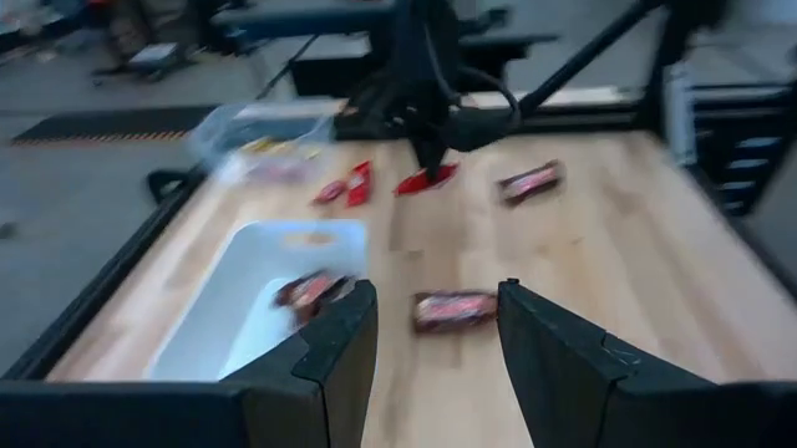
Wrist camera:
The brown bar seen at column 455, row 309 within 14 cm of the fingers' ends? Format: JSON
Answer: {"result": false}
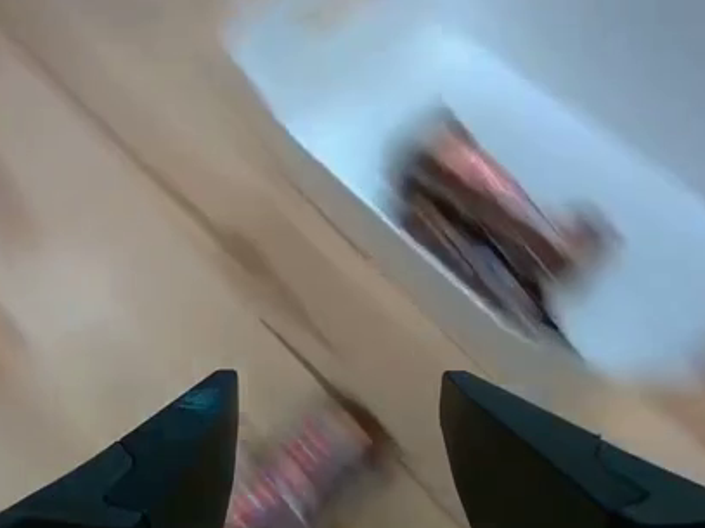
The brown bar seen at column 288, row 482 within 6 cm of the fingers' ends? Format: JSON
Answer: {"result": false}
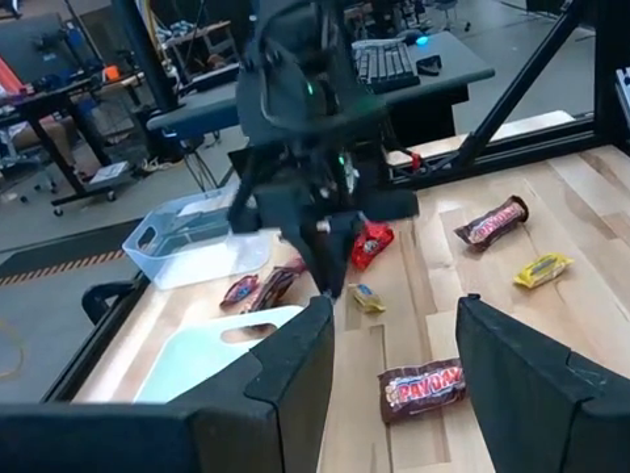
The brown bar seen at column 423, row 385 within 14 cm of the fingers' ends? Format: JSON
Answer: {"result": false}
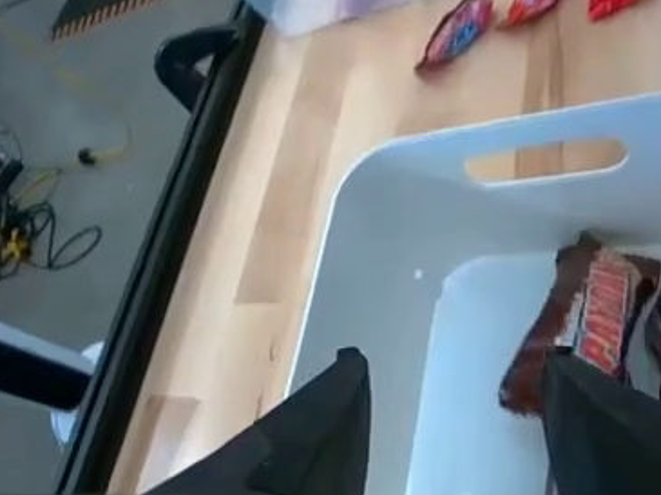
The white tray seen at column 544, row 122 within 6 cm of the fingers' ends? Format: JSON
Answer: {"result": false}
